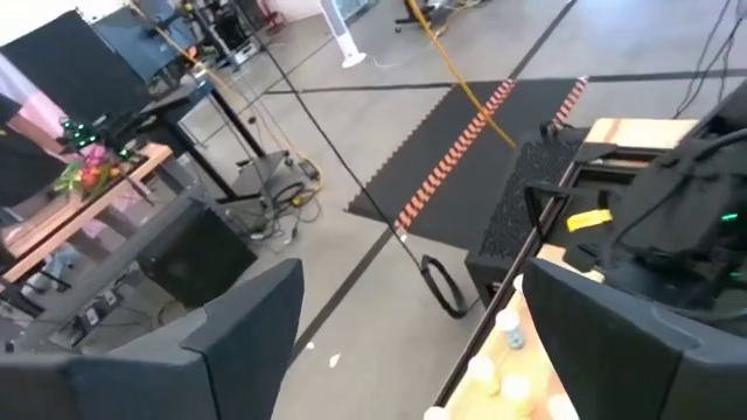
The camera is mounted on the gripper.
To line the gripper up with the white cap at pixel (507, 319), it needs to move fifteen centimetres to the right.
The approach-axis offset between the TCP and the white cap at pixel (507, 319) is thirty-one centimetres.
